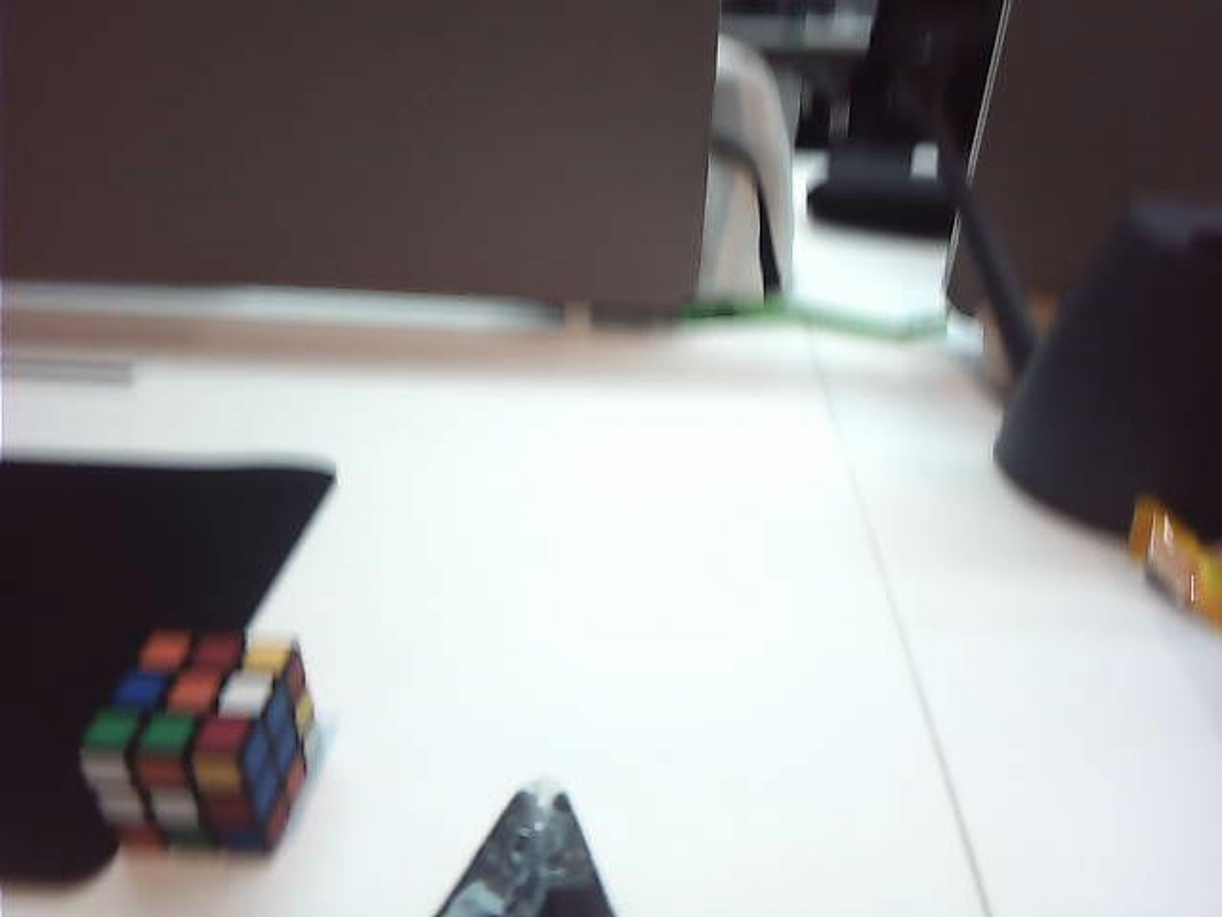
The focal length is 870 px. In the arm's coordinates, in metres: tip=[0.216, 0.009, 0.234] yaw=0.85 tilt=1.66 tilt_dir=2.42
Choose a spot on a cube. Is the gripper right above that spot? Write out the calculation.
Cube: pixel (197, 755)
Where the gripper would land: below the picture
Gap right in the picture ≈ -0.133 m
Gap up in the picture ≈ 0.144 m
Picture right, in the arm's axes = (cos(yaw), sin(yaw)) = (cos(0.85), sin(0.85)) = (0.660, 0.751)
Picture up, in the arm's axes = (-sin(yaw), cos(yaw)) = (-0.751, 0.660)
Move = gap right * picture right + gap up * picture up = -0.133 * (0.660, 0.751) + 0.144 * (-0.751, 0.660) = (-0.196, -0.005) m
Target = tip + move = (0.216, 0.009) + (-0.196, -0.005) = (0.020, 0.004) m
Distance to move = sqrt((-0.196)^2 + (-0.005)^2) = 0.196 m
Lined up (within 0.02 m)? 0.196 >= 0.02, so no
